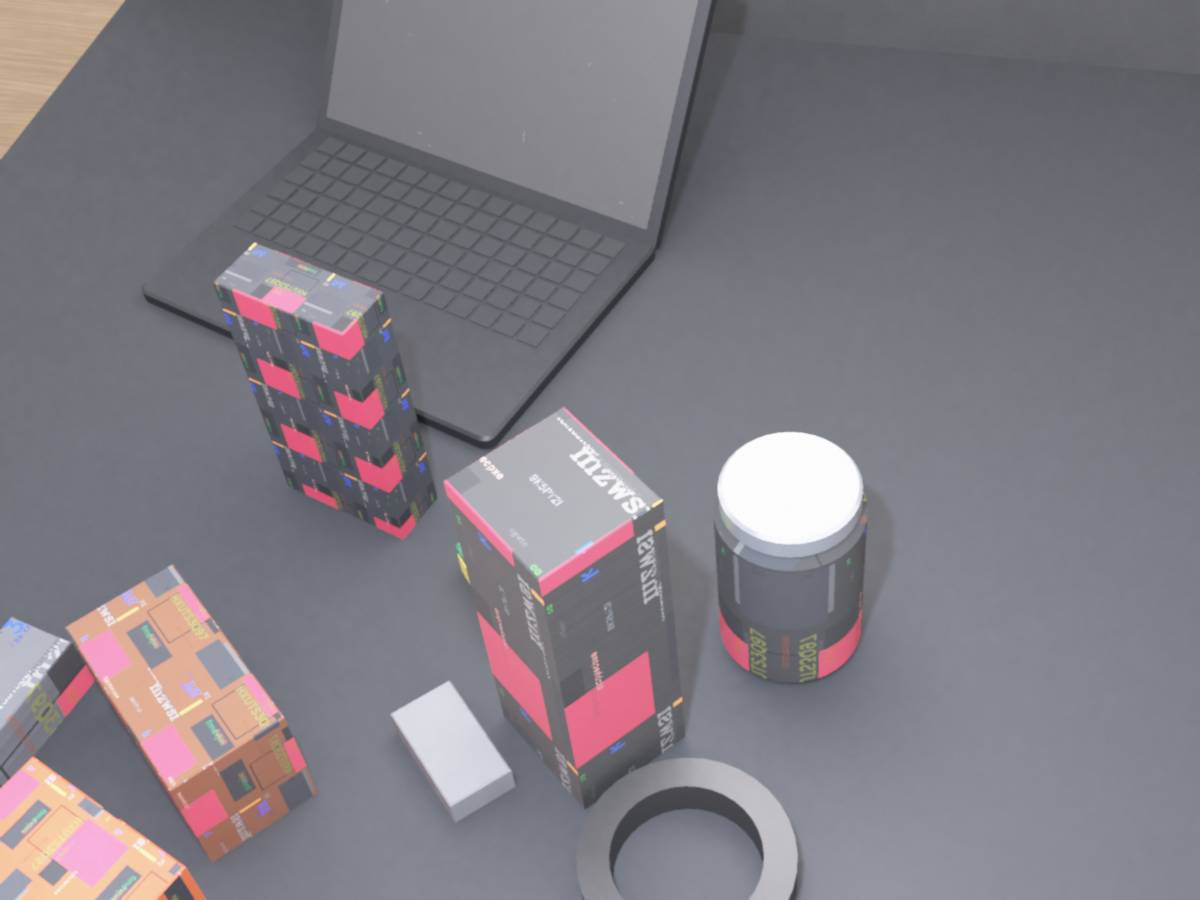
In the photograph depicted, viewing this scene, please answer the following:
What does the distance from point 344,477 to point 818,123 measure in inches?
18.47

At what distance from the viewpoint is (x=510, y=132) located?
112.9 cm

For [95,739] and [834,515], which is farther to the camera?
[95,739]

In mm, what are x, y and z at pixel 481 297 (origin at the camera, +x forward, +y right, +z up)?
(1074, -79, 102)

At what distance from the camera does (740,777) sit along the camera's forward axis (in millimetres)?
810

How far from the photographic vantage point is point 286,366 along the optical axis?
2.910 feet

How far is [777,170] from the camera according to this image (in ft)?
3.780

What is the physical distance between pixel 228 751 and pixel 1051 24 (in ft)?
2.619

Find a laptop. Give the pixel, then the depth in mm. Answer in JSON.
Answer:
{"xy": [475, 185], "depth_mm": 1153}

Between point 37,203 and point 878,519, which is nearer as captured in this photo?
point 878,519

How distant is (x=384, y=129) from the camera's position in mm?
1183

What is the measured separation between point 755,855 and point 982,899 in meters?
0.112

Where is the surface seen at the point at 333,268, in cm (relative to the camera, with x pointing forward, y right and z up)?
(110.8, -18.4, 12.6)

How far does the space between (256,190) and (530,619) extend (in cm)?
56.5

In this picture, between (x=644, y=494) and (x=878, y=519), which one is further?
(x=878, y=519)

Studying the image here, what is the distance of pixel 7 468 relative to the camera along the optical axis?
40.49 inches

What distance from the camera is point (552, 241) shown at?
3.624 ft

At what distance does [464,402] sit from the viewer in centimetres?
101.4
